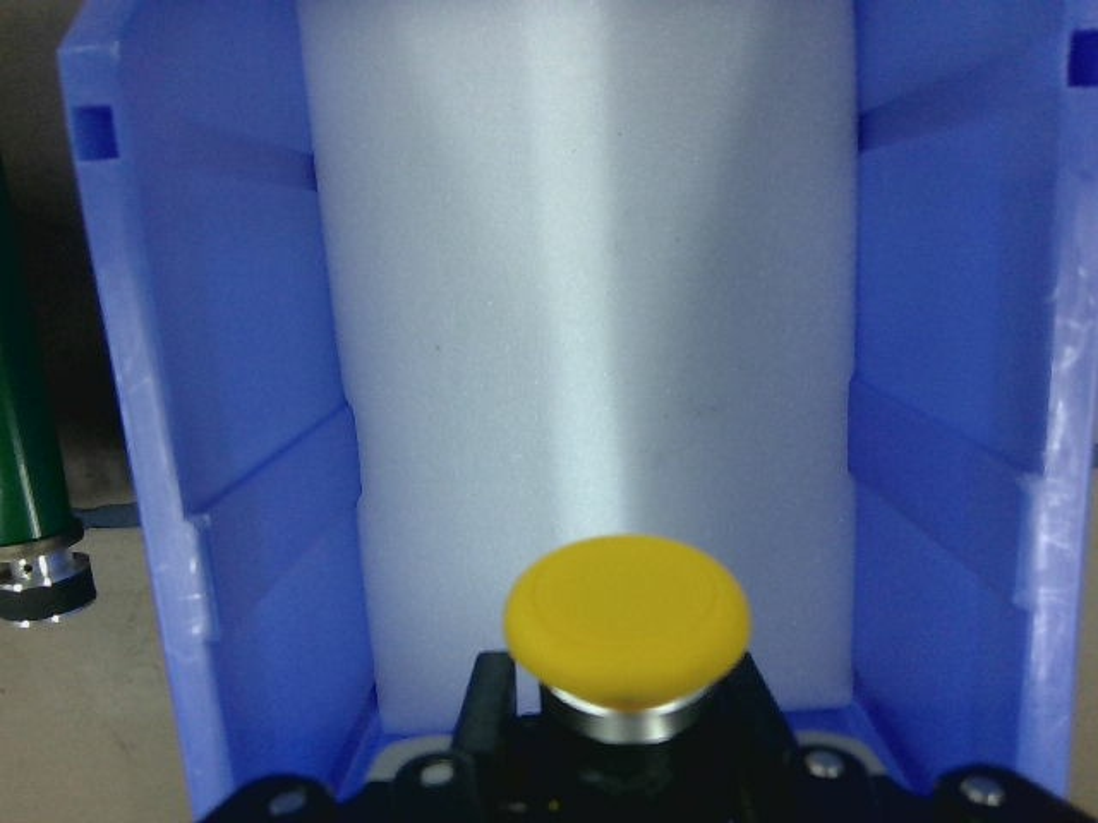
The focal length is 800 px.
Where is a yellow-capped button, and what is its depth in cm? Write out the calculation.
Position in the image: (627, 621)
Opposite edges: (505, 623), (748, 623)
Apparent size = 748 − 505 = 243 px
True size ≈ 3.9 cm
Depth = focal length × true size / apparent size = 800 × 3.9 / 243 = 12.8 cm
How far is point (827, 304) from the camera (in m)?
0.260
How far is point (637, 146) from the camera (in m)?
0.254
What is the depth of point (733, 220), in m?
0.257
